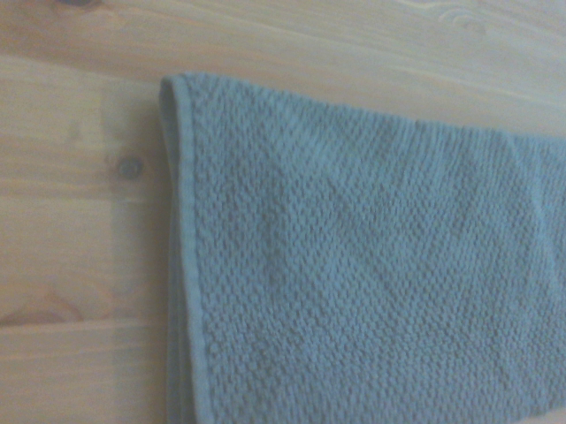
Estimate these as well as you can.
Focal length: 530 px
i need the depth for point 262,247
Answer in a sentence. From the viewpoint of this photo, point 262,247 is 23.2 cm away.
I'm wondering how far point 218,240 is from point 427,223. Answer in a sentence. In the real scene, point 427,223 and point 218,240 are separated by 12.5 cm, point to point.
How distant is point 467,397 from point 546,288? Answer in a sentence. Measured in 3D, the distance from point 546,288 to point 467,397 is 10.0 cm.
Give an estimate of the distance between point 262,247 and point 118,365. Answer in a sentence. distance from point 262,247 to point 118,365 is roughly 7.4 cm
